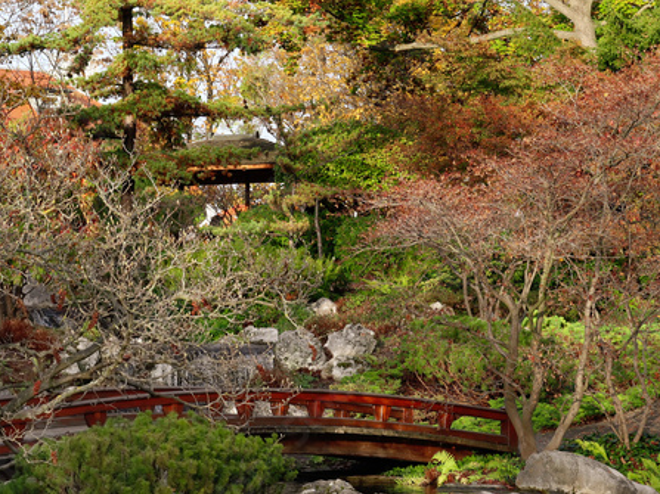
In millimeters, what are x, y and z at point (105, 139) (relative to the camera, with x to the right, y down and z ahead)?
(-4675, -2245, 28314)

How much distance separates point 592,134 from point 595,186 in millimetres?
835

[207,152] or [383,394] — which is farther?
[207,152]

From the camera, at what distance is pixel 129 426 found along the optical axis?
11251 mm

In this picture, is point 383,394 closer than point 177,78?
Yes

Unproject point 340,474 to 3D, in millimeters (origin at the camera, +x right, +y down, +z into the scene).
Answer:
(172, 3760, 22363)

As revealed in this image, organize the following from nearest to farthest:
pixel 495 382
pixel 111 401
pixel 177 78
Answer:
pixel 111 401
pixel 495 382
pixel 177 78

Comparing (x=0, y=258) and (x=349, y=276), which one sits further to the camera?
(x=349, y=276)

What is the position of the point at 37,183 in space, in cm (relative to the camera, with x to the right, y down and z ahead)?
(-283, -62, 1318)

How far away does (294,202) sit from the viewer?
31.3 m

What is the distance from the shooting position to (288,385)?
840 inches

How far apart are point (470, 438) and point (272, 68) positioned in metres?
18.0

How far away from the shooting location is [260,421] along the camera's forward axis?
2044 cm

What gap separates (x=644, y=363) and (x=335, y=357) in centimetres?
705

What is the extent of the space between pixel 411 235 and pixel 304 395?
116 inches

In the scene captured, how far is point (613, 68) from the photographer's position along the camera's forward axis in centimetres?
2978

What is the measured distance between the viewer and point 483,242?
65.7 ft

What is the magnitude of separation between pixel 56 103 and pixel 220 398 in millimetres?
15500

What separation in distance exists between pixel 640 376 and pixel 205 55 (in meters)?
20.9

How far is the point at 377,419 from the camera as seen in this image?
2127 cm

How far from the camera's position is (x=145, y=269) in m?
13.6

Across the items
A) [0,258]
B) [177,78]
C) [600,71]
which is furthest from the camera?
[177,78]

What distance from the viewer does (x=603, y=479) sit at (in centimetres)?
1876
